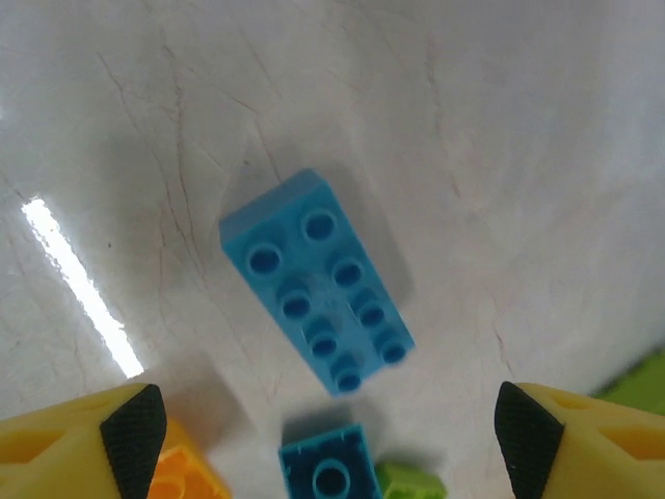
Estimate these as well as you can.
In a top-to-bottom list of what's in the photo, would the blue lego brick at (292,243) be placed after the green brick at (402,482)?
no

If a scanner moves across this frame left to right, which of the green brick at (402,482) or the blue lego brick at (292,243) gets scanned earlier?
the blue lego brick

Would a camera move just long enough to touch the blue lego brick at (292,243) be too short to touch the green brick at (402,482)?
yes

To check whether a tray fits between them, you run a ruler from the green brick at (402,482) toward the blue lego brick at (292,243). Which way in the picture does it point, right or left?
left

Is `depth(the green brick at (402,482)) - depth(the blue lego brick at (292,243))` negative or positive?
positive

